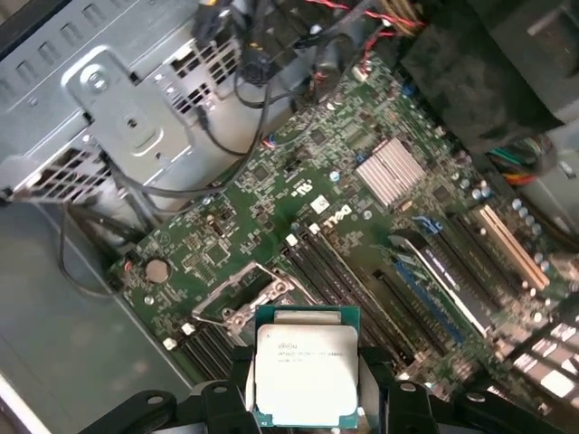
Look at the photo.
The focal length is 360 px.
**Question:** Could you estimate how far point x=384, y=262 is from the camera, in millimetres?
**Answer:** 314 millimetres

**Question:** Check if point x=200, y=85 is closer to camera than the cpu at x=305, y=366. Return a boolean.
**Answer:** false

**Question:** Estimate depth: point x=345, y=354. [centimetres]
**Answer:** 14.5 centimetres

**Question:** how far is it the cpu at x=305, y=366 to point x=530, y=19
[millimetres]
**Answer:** 197 millimetres

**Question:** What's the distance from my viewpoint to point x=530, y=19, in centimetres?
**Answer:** 17.5 centimetres

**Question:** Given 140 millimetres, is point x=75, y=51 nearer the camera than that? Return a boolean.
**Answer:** false

